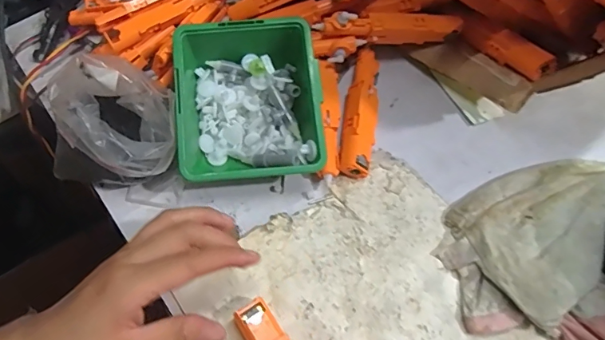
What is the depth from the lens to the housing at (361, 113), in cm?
38.1
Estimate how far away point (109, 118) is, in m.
0.310
